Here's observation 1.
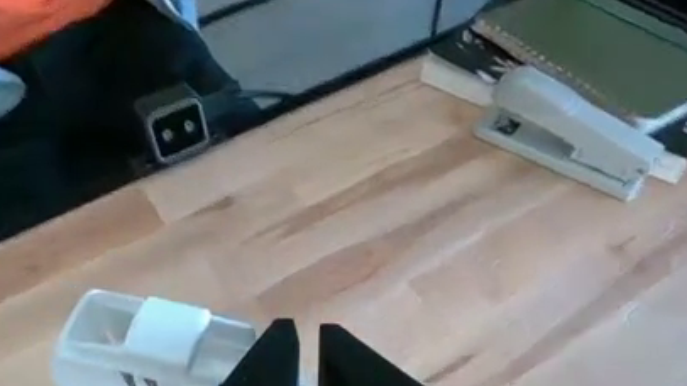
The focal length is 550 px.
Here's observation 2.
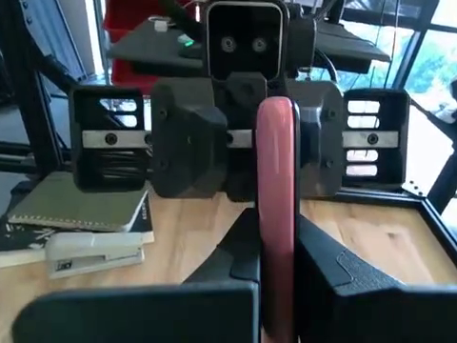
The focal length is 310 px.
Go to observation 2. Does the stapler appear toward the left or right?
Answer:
left
